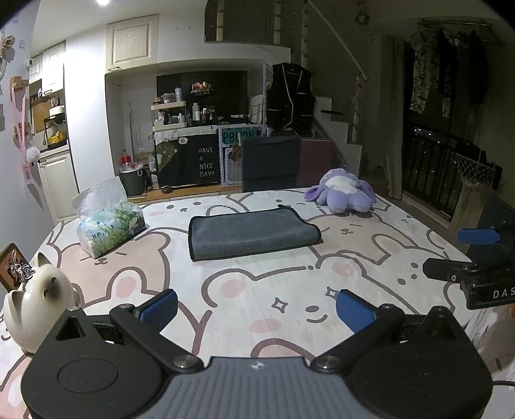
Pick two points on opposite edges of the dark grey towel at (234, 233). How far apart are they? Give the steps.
Real size: about 29.7 cm
Edge pixels: (188, 240), (311, 224)
Apparent size = sqrt((311 - 188)^2 + (240 - 224)^2) = 124 px
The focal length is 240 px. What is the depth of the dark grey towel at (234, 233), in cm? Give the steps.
Distance from the camera = focal length * real size / apparent size = 240 * 29.7 / 124 = 57.5 cm
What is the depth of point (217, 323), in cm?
36.1
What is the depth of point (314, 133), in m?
2.248
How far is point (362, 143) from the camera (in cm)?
263.1
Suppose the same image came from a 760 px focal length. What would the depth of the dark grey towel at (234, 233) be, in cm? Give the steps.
Distance from the camera = focal length * real size / apparent size = 760 * 29.7 / 124 = 182.0 cm
